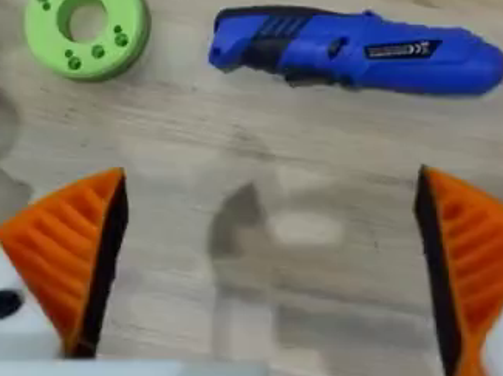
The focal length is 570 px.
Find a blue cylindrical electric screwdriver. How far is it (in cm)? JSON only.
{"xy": [359, 48], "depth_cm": 38.1}
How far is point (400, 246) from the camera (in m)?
0.409
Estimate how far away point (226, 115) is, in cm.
42.4
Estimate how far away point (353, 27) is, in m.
0.385
